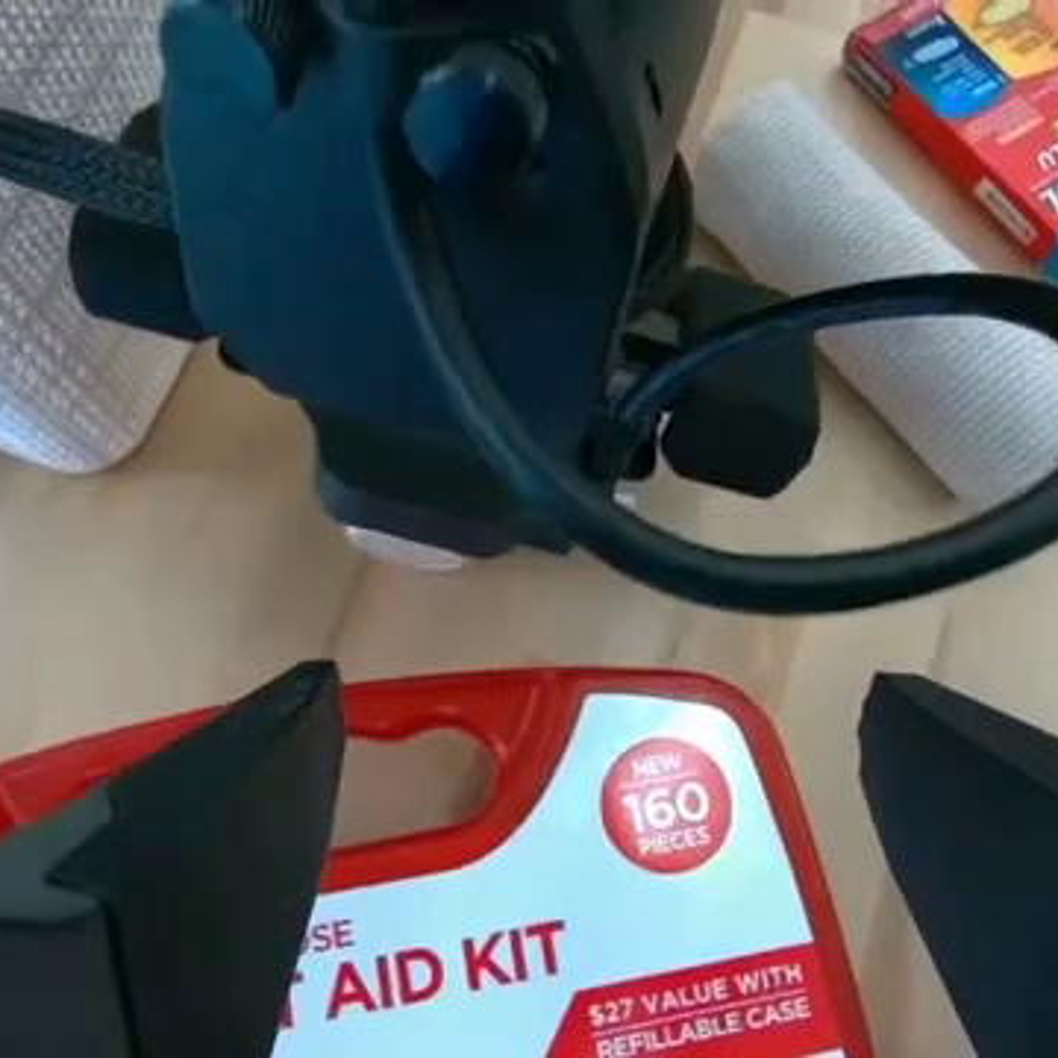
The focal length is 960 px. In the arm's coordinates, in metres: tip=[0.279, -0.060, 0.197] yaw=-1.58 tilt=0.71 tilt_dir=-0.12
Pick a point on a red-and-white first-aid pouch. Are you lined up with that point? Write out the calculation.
Red-and-white first-aid pouch: at (603, 924)
Spot straight below the gripper: (509, 804)
Gap right in the picture ≈ 0.022 m
Gap up in the picture ≈ -0.027 m
Picture right, in the arm's axes = (cos(yaw), sin(yaw)) = (cos(-1.58), sin(-1.58)) = (-0.009, -1.000)
Picture up, in the arm's axes = (-sin(yaw), cos(yaw)) = (1.000, -0.009)
Move = gap right × picture right + gap up × picture up = 0.022 × (-0.009, -1.000) + (-0.027) × (1.000, -0.009) = (-0.027, -0.022) m
New position = tip + move = (0.279, -0.060) + (-0.027, -0.022) = (0.252, -0.082) m
Distance to move = √((-0.027)² + (-0.022)²) = 0.035 m
Lined up (within 0.02 m)? 0.035 ≥ 0.02, so no
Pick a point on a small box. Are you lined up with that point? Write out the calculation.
Small box: at (983, 72)
Spot straight below the gripper: (509, 804)
Gap right in the picture ≈ 0.182 m
Gap up in the picture ≈ 0.274 m
Picture right, in the arm's axes = (cos(yaw), sin(yaw)) = (cos(-1.58), sin(-1.58)) = (-0.009, -1.000)
Picture up, in the arm's axes = (-sin(yaw), cos(yaw)) = (1.000, -0.009)
Move = gap right × picture right + gap up × picture up = 0.182 × (-0.009, -1.000) + 0.274 × (1.000, -0.009) = (0.272, -0.184) m
New position = tip + move = (0.279, -0.060) + (0.272, -0.184) = (0.551, -0.244) m
Distance to move = √(0.272² + (-0.184)²) = 0.328 m
Lined up (within 0.02 m)? 0.328 ≥ 0.02, so no
